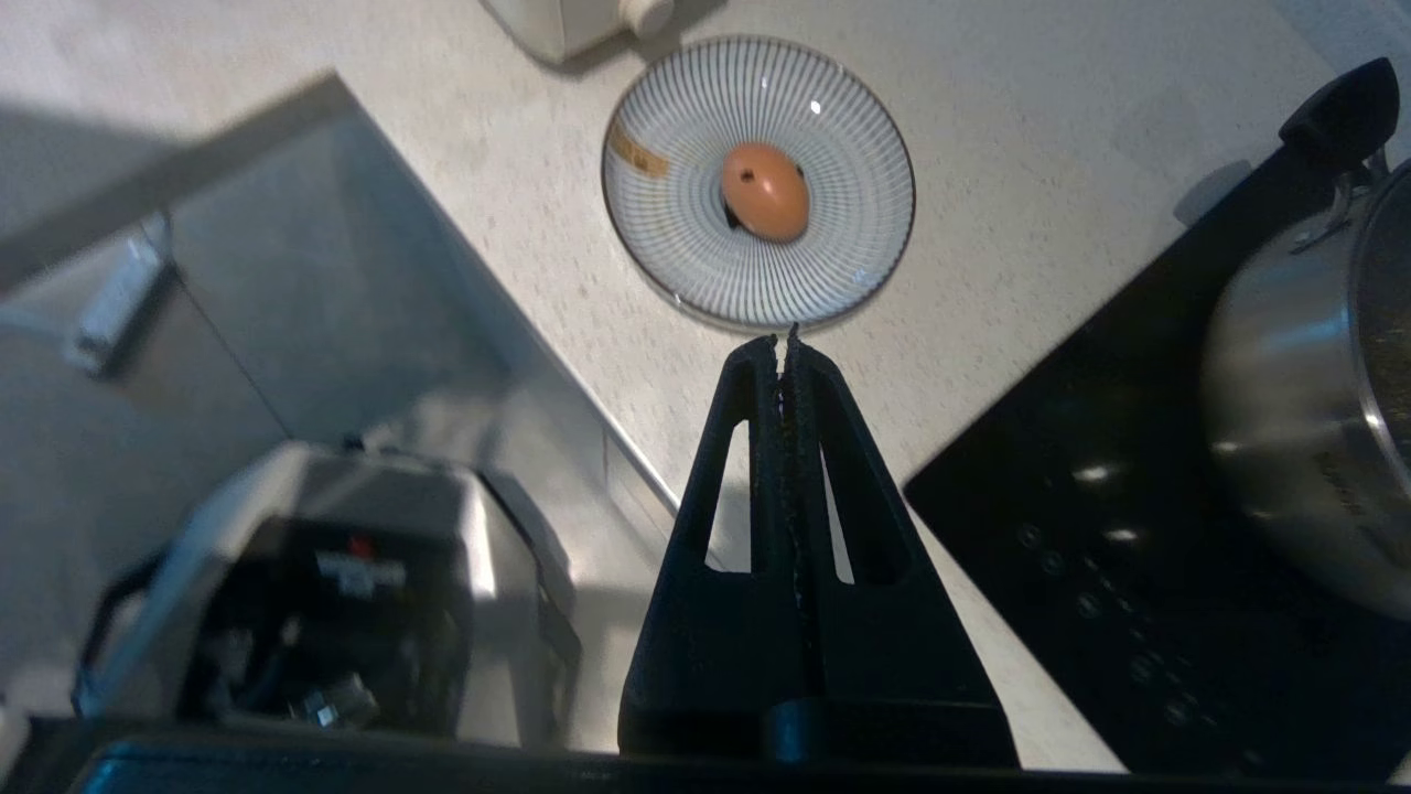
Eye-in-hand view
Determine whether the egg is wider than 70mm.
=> no
